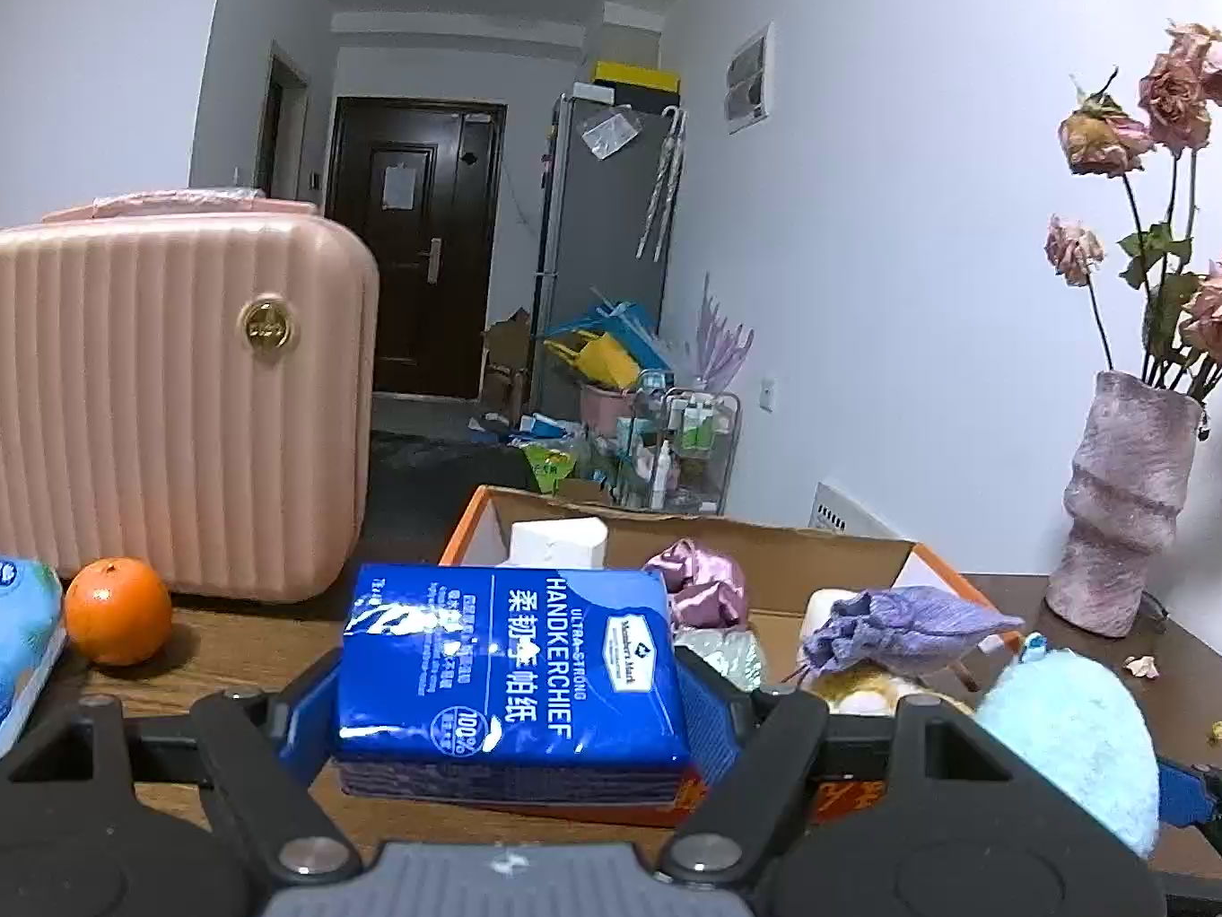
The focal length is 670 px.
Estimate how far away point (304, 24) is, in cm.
296.8
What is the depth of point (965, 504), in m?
0.933
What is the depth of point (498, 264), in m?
4.364
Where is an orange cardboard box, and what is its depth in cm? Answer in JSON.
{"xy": [938, 565], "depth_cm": 39.1}
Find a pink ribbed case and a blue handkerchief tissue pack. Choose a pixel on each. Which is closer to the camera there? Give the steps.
Pink ribbed case: at (158, 408), depth ≈ 33.2 cm
Blue handkerchief tissue pack: at (512, 673), depth ≈ 12.9 cm
Depths: 12.9 < 33.2
Closer to the camera: blue handkerchief tissue pack
